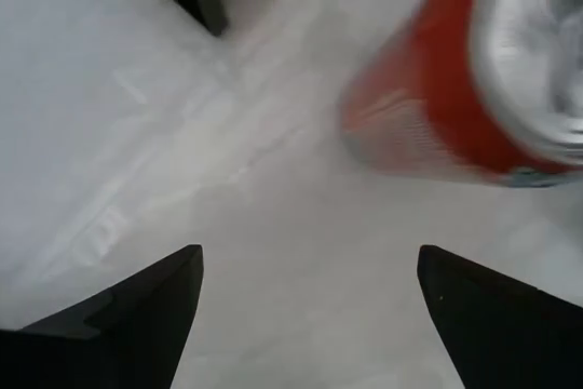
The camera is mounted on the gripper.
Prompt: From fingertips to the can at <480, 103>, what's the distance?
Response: 63 mm

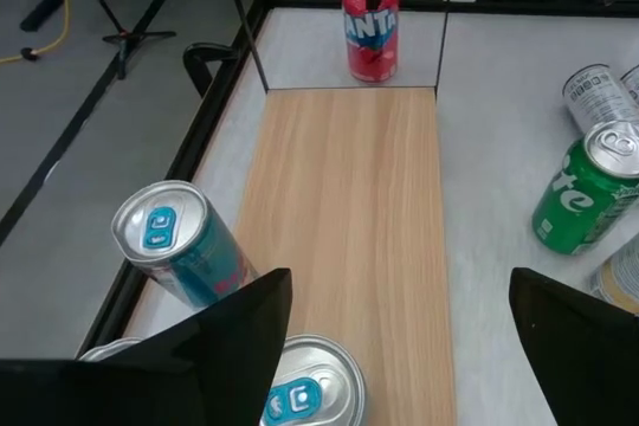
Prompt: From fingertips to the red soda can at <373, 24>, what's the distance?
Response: 398 mm

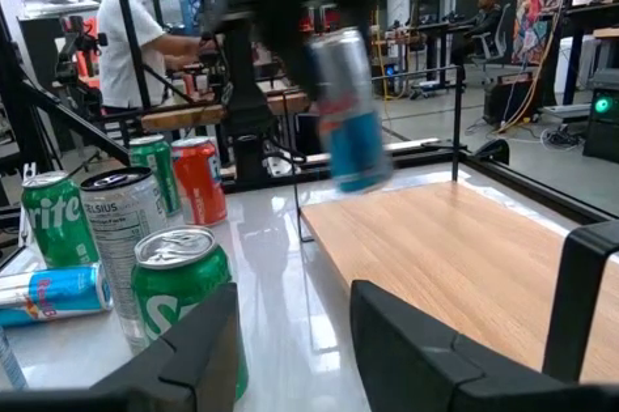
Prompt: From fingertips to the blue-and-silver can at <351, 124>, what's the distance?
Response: 286 mm

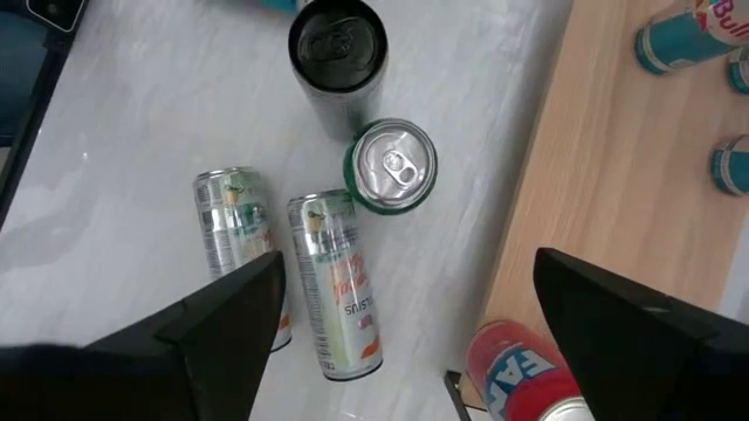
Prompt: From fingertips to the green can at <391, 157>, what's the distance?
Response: 140 mm

